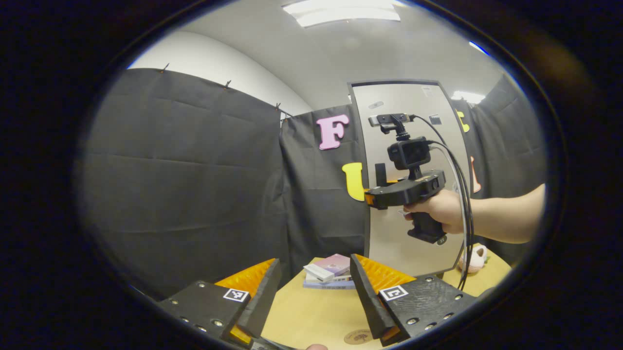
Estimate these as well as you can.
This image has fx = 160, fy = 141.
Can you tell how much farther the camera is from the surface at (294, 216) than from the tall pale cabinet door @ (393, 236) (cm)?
78.0cm

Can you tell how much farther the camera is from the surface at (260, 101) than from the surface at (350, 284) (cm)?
72.3cm

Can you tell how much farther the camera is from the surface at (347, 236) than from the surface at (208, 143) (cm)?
24.6cm

